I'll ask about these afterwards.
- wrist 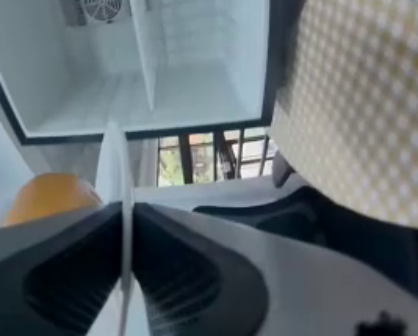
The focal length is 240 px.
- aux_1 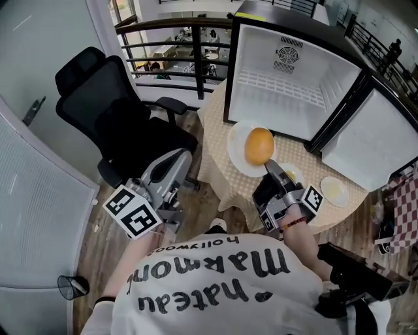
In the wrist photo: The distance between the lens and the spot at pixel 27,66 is 307 millimetres.
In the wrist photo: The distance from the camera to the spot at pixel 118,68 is 475 millimetres.
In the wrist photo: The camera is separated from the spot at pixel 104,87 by 445 millimetres.
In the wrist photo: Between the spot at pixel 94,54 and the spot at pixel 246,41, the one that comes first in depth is the spot at pixel 246,41.
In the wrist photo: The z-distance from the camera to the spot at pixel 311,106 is 355 millimetres.
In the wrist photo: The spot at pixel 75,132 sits 356 millimetres from the camera.
